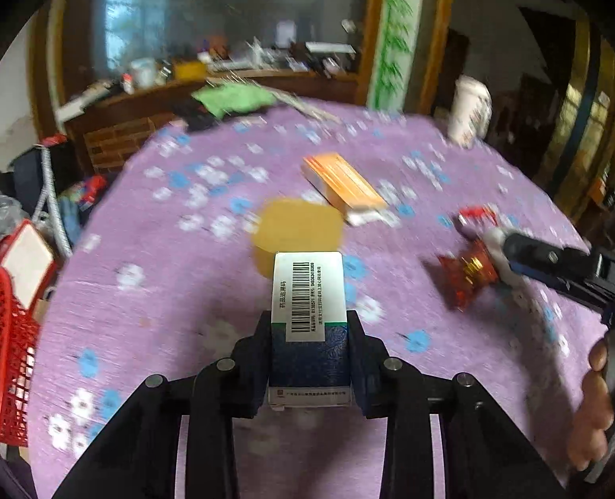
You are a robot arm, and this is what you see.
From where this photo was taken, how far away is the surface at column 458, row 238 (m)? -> 0.238 meters
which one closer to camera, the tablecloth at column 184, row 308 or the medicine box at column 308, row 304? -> The medicine box
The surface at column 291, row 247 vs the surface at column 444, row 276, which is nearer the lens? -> The surface at column 291, row 247
